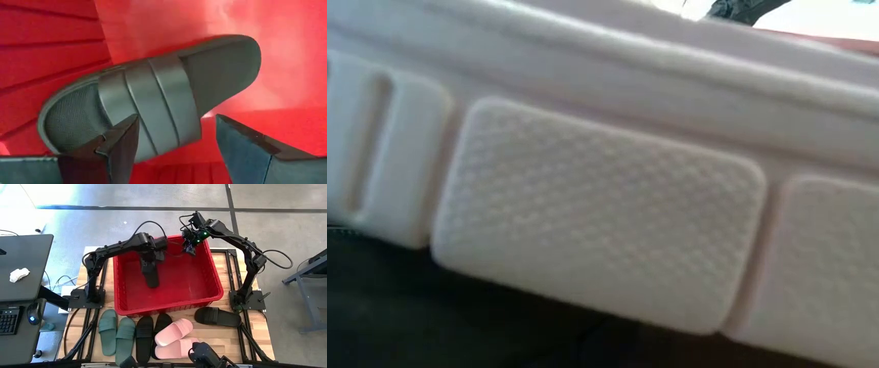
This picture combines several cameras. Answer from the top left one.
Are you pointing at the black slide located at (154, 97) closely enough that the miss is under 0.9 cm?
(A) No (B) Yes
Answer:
A
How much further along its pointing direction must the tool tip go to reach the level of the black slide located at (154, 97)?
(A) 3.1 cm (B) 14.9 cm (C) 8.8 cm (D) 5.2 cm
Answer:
A
